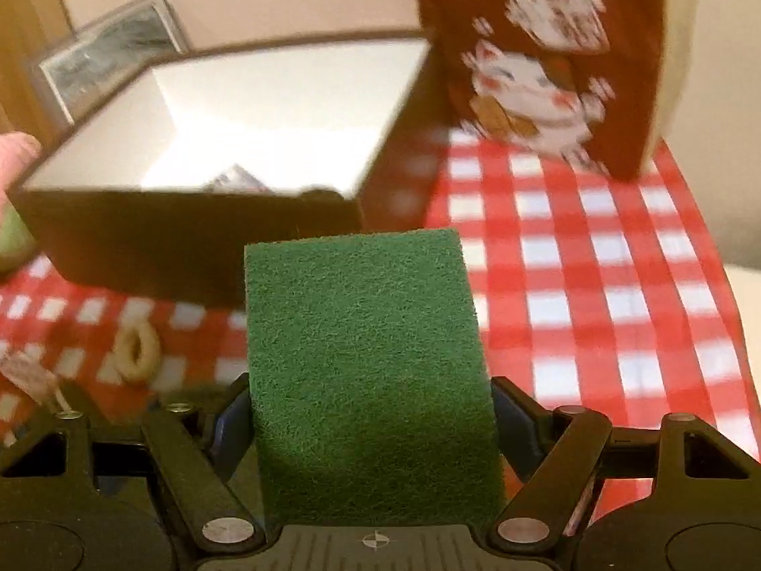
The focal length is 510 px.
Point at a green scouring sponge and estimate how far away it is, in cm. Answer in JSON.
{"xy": [374, 420], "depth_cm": 11.8}
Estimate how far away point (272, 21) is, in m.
0.63
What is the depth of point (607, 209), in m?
0.38
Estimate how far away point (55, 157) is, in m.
0.41
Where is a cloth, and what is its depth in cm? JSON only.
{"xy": [598, 283], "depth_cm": 33.0}
